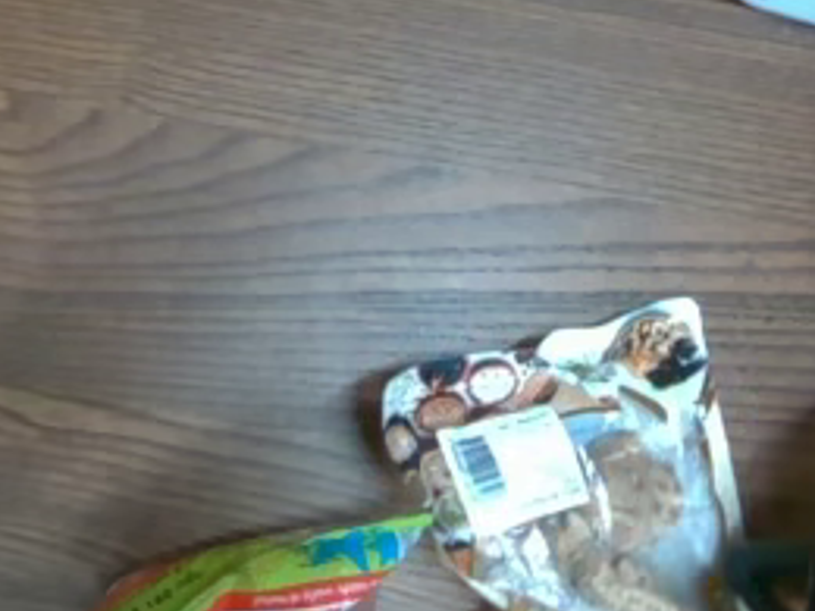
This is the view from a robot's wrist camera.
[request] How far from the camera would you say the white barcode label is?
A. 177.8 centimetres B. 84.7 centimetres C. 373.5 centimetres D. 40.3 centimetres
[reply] D
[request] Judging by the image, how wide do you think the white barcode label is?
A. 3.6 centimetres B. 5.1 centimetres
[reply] B
